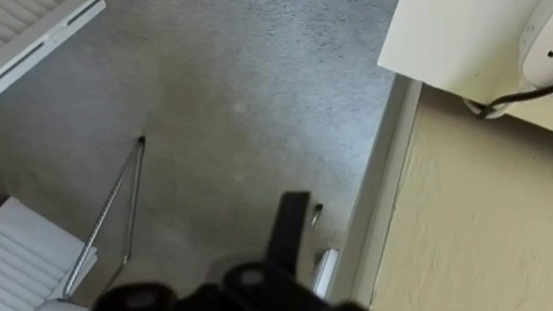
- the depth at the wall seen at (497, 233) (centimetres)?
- 48.4 cm.
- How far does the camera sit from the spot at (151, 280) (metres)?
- 2.124 m.
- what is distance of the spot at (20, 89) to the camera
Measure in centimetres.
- 173.1 cm.
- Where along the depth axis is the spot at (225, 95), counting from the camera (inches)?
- 60.0 in.
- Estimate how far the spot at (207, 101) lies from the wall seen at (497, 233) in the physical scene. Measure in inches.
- 44.9 in.
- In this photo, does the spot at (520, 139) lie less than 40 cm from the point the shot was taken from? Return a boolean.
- False
